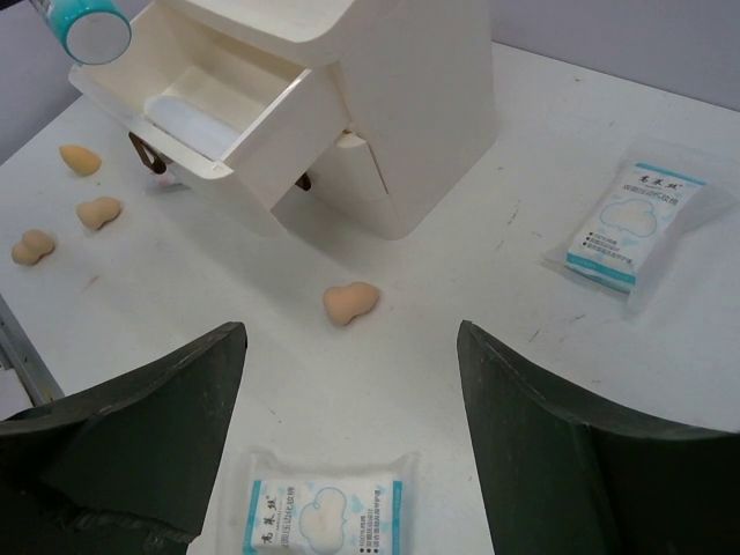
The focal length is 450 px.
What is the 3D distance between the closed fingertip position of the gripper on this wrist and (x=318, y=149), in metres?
0.251

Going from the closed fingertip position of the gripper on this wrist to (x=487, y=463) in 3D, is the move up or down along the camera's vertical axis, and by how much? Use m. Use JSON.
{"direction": "down", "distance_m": 0.029}

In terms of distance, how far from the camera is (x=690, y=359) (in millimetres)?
373

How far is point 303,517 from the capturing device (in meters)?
0.357

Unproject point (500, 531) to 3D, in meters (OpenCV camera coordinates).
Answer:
(0.030, 0.058, 0.105)

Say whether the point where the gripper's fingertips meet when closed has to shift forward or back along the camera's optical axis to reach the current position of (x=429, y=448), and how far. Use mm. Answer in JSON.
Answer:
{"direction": "forward", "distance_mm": 247}

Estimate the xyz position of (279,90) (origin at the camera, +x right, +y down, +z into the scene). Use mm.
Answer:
(-84, -178, 415)

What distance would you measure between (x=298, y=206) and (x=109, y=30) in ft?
0.985

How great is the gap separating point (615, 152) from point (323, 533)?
469 mm

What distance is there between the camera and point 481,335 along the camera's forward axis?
13.0 centimetres

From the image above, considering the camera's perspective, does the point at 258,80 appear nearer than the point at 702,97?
Yes

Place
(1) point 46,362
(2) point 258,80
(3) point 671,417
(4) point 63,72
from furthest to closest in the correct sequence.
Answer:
1. (4) point 63,72
2. (1) point 46,362
3. (2) point 258,80
4. (3) point 671,417

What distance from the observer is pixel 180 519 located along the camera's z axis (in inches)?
3.99

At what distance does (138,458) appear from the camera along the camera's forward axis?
0.083m

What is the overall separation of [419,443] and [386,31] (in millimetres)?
335

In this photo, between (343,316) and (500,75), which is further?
(500,75)

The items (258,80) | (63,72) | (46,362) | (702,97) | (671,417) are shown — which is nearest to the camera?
(671,417)

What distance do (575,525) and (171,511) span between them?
0.080 metres

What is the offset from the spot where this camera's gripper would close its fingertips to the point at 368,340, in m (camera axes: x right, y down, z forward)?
(0.004, 0.040, 0.310)

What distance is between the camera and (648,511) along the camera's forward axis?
0.180 feet

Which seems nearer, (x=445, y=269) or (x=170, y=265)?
(x=445, y=269)

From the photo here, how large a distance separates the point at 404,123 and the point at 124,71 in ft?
0.925

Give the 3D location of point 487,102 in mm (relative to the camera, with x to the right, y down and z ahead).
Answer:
(123, -192, 475)

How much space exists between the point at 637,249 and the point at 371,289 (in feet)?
0.797

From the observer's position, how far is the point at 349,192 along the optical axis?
0.461m

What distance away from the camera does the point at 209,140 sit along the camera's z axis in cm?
35.8

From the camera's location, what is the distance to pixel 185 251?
0.585 m
